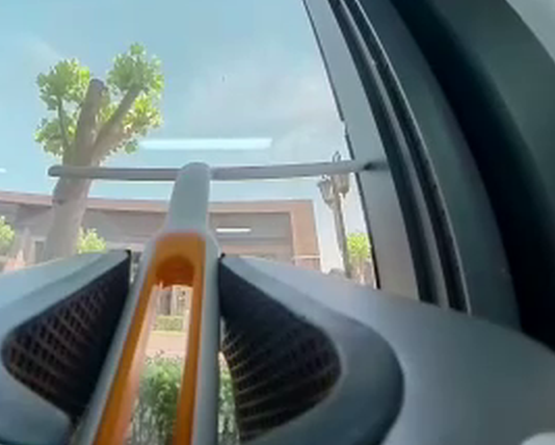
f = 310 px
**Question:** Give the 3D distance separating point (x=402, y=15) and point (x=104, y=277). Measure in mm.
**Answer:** ~255 mm

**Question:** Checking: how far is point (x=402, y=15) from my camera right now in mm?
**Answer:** ~208 mm

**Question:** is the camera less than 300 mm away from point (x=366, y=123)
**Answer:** yes

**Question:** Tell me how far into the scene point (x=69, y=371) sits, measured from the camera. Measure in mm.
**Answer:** ~76 mm

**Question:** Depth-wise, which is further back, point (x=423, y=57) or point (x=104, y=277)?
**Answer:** point (x=423, y=57)

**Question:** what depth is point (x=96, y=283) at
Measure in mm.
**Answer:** ~82 mm

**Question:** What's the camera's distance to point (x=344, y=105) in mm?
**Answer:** ~266 mm

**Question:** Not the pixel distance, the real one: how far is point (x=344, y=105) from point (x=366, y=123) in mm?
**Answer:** ~46 mm

